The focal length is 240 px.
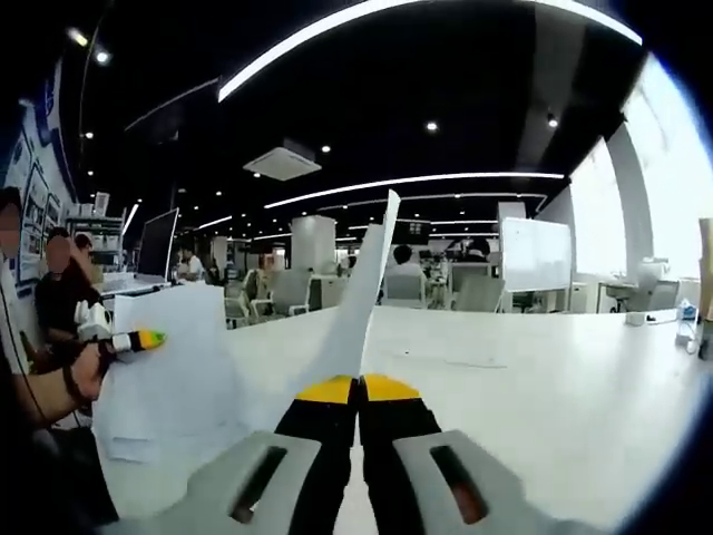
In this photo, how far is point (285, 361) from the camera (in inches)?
18.00

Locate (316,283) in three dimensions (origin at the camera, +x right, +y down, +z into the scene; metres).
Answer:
(-0.662, 0.218, 3.826)

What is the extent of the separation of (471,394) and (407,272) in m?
2.193

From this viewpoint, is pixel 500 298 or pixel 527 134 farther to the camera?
pixel 527 134

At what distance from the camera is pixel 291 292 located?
2523 millimetres

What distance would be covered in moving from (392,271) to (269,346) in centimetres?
209.7

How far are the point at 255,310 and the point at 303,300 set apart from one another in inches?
20.82

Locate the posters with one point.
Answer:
(30, 183)

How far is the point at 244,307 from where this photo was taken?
2.304 m

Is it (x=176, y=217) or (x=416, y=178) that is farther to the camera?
(x=416, y=178)

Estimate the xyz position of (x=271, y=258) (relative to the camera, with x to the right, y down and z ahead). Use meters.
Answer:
(-1.977, -0.286, 5.147)

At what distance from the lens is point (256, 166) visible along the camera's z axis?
10.242ft

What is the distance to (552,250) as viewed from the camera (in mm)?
1553

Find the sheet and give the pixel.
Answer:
[363, 301]

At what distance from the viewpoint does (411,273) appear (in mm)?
2444

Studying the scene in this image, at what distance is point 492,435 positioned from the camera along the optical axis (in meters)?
0.199

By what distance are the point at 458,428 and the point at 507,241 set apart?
1.748 m

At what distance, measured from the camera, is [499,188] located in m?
4.445

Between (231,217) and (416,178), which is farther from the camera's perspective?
(231,217)
